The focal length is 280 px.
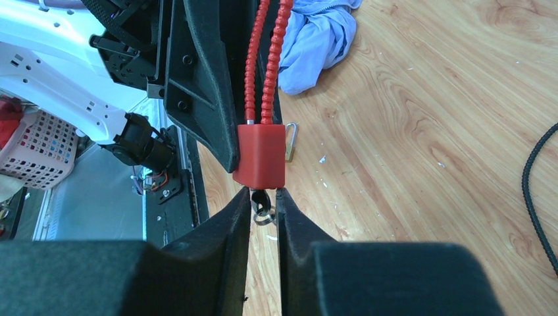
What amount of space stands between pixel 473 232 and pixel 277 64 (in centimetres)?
29.8

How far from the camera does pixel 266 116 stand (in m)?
0.135

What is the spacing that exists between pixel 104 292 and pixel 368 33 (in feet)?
1.837

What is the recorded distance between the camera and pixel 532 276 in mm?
263

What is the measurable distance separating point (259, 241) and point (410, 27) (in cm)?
42.1

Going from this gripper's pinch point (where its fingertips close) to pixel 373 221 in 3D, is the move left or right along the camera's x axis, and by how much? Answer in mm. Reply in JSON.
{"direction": "right", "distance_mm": 129}

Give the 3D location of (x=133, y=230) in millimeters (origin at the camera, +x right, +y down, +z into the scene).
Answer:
(-304, 158, 597)

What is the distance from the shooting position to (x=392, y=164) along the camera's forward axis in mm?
378

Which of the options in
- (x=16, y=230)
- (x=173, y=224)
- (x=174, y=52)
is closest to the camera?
(x=174, y=52)

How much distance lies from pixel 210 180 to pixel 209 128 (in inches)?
15.77

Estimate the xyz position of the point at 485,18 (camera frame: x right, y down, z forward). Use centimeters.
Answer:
(30.1, -19.8, 40.2)

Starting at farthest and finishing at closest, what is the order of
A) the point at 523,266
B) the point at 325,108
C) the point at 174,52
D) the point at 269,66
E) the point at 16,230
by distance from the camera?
1. the point at 16,230
2. the point at 325,108
3. the point at 523,266
4. the point at 174,52
5. the point at 269,66

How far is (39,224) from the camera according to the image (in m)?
0.840

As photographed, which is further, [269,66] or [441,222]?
[441,222]

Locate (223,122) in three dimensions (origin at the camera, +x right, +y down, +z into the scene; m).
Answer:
(-0.027, -0.017, 0.145)

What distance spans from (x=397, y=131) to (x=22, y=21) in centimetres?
44.2

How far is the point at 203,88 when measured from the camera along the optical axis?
0.555ft

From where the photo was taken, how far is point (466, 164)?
0.332 m

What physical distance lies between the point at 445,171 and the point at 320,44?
0.274m

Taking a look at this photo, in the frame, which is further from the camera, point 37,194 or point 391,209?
point 37,194

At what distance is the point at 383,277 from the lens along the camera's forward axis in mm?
32

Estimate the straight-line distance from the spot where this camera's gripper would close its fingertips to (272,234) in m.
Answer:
0.292

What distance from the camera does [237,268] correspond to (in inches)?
3.84

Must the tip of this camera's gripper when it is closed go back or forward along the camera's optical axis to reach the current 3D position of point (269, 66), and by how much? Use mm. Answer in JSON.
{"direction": "back", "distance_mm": 21}

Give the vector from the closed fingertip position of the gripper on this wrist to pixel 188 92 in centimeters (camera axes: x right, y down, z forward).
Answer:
(-4.7, -5.8, 2.0)

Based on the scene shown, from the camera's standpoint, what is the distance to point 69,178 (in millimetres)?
878

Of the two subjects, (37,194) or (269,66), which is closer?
(269,66)
